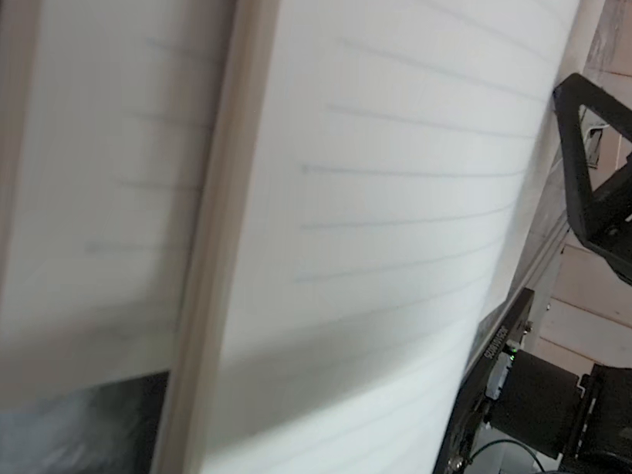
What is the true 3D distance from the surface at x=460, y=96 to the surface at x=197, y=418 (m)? About 0.079 m apart.
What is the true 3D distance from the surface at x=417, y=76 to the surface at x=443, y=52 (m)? About 0.009 m apart.
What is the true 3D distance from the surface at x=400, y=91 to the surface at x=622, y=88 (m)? About 0.585 m apart.
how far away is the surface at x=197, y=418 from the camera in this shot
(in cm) About 9.5 cm from the camera.
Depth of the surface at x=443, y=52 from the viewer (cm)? Estimated at 9.6 cm.
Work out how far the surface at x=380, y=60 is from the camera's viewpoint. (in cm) It's about 8.3 cm away.
